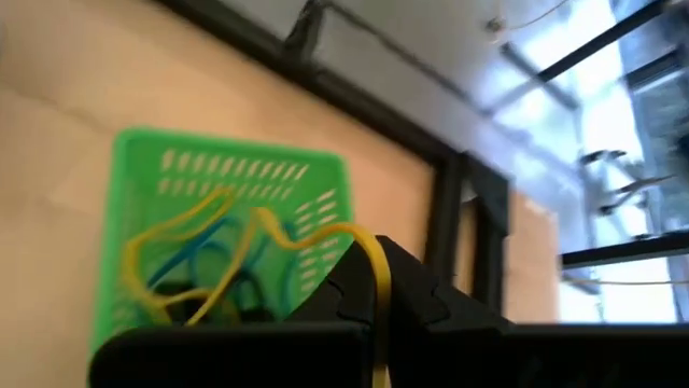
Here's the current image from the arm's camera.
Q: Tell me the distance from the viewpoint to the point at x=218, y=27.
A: approx. 24.5 centimetres
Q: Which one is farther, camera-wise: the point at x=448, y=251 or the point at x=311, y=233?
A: the point at x=448, y=251
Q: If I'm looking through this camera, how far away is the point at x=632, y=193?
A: approx. 227.3 centimetres
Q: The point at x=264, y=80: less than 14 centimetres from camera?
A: no
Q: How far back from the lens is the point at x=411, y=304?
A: approx. 6.6 centimetres
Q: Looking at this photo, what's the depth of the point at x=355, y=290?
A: approx. 7.0 centimetres
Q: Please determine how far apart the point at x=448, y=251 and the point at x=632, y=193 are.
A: approx. 269.9 centimetres
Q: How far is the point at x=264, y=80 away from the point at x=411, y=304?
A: approx. 23.4 centimetres
